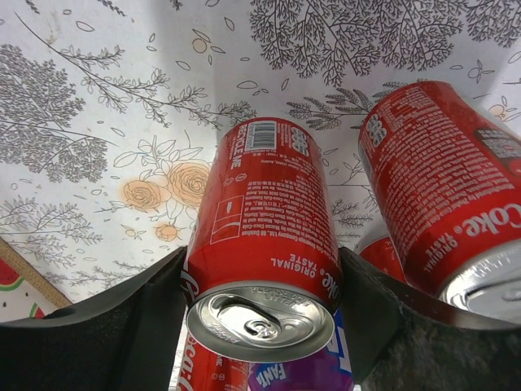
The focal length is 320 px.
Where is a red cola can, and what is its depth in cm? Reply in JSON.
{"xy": [261, 274], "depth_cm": 10.2}
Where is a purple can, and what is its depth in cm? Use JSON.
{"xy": [326, 370], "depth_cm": 17.2}
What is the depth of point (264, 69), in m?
0.17
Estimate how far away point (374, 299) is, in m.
0.08
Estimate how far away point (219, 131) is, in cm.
19.7
